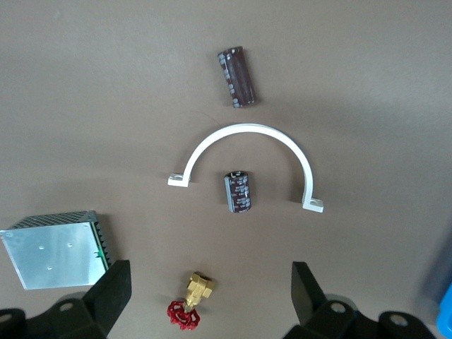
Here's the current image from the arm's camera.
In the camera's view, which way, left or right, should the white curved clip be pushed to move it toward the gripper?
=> Right.
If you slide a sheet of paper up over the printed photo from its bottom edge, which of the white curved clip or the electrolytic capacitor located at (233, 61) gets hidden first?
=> The white curved clip.
